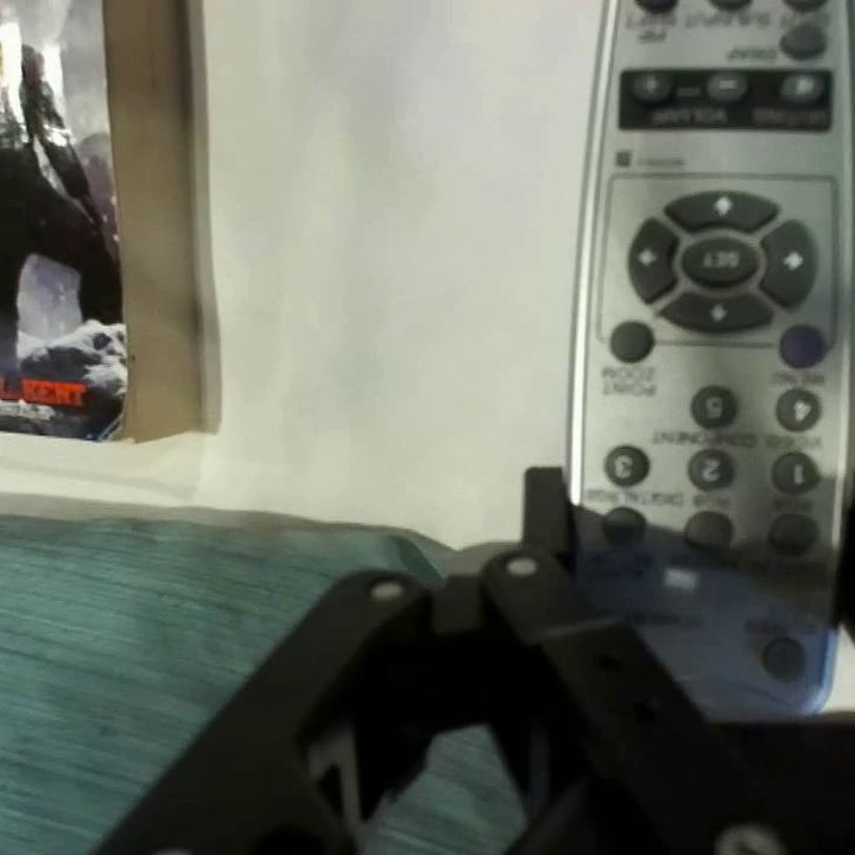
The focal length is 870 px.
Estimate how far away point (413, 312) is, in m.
0.25
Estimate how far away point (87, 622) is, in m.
0.22
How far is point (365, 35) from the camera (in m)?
0.24
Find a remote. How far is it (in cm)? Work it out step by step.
Position in the image: (713, 322)
Endpoints: (574, 351), (850, 363)
Apparent span = √((850 - 574)² + (363 - 351)²) = 276 px
Actual span ≈ 4.6 cm
Depth = focal length × actual span / apparent span = 870 × 4.6 / 276 = 14.5 cm
